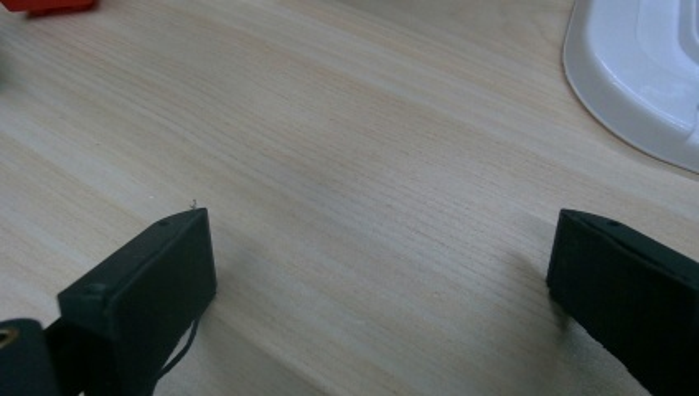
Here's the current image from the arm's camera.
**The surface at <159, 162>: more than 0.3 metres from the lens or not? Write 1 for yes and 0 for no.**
0

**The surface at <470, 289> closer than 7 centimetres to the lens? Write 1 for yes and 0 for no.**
0

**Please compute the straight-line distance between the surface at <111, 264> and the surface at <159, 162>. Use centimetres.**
6 centimetres.

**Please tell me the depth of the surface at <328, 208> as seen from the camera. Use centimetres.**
11 centimetres.

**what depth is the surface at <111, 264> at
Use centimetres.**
6 centimetres.

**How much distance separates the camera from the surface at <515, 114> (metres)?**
0.12 metres.

